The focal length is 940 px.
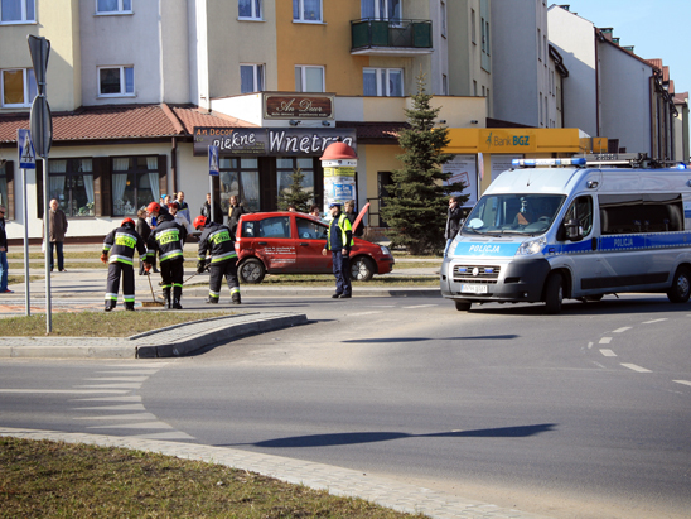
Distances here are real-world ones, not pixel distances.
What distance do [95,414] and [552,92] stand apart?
61.0m

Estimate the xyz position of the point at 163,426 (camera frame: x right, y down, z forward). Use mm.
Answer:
(-1433, 1309, 7400)

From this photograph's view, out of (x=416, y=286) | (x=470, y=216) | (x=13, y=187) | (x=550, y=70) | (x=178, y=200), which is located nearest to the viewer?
(x=470, y=216)

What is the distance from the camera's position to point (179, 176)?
3540 centimetres

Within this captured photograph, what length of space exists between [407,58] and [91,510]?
126ft

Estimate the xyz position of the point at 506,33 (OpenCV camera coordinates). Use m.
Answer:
(9.70, -13.63, 57.13)

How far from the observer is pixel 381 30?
130ft

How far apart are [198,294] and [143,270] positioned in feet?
13.6

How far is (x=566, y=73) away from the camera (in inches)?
2831

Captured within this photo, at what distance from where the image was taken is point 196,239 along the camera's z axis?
34.2 m

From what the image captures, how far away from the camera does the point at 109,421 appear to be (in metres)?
7.54

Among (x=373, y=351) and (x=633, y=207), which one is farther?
(x=633, y=207)

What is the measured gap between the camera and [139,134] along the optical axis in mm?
34477

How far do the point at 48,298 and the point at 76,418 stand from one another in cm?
487

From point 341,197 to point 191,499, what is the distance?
77.2ft

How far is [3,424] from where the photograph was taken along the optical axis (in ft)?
24.2

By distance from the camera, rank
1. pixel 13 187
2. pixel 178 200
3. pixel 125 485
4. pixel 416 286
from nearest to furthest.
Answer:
pixel 125 485 → pixel 416 286 → pixel 178 200 → pixel 13 187

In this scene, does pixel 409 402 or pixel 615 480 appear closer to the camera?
pixel 615 480

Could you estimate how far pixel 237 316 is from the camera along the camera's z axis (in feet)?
47.6

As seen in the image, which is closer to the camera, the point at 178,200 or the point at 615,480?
the point at 615,480

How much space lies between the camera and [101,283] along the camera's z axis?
2224 cm

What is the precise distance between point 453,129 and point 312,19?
7.49 metres

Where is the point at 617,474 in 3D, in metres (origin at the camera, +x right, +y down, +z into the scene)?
(1.73, 1.36, 6.02)
